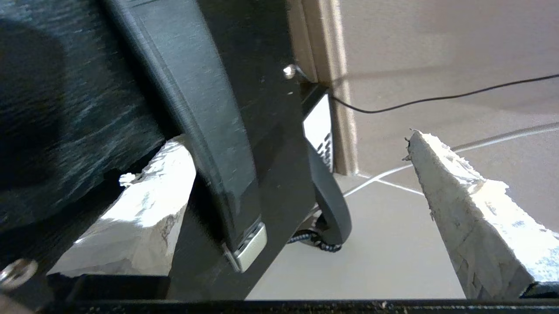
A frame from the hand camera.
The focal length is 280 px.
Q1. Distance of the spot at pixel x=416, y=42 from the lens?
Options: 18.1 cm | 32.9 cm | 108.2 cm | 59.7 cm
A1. 32.9 cm

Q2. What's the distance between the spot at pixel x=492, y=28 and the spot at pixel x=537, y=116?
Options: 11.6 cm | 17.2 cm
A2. 11.6 cm

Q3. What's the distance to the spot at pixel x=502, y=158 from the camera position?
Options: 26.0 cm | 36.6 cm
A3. 36.6 cm

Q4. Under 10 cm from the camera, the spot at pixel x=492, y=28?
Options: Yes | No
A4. No

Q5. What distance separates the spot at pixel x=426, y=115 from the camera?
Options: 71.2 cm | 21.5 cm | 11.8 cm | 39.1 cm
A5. 39.1 cm

